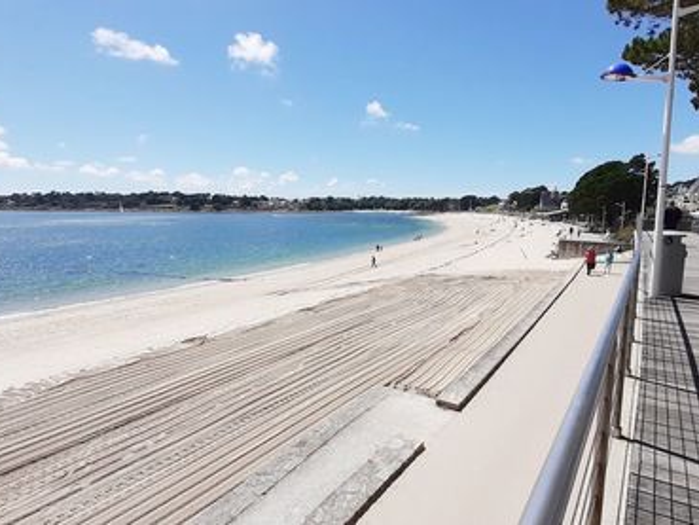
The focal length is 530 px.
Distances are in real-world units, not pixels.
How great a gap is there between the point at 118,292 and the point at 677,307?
32.7 metres

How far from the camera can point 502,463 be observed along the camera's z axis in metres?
4.31

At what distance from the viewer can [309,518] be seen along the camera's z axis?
13.2ft

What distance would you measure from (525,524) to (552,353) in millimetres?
6901

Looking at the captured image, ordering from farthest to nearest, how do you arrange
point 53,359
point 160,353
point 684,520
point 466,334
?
point 53,359
point 160,353
point 466,334
point 684,520

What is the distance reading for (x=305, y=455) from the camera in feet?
17.2

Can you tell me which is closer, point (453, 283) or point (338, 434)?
point (338, 434)

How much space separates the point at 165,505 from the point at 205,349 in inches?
279

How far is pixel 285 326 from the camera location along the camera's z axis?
578 inches

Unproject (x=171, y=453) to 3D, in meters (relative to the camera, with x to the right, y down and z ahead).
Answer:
(-2.24, 2.43, 6.95)

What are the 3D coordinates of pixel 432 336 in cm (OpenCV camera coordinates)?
(186, 164, 1164)

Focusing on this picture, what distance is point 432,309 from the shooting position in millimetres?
15756

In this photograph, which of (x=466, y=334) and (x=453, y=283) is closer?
(x=466, y=334)

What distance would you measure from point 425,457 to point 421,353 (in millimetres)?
5328

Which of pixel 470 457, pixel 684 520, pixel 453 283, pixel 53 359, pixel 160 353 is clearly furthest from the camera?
pixel 453 283

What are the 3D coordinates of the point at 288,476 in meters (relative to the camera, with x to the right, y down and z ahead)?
(-0.54, 1.97, 4.94)

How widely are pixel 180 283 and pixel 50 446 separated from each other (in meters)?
31.4

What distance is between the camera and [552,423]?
491 centimetres

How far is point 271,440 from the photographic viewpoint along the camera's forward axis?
6.86 meters

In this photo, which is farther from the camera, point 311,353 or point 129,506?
point 311,353

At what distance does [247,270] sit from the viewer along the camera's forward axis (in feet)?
151

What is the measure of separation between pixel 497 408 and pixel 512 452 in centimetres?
96

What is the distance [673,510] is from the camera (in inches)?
104
